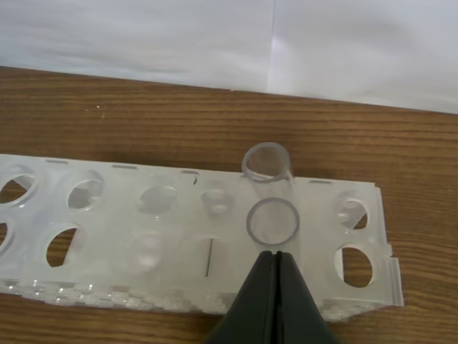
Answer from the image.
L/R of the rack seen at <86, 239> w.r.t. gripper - left
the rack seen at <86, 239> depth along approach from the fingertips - 27 millimeters
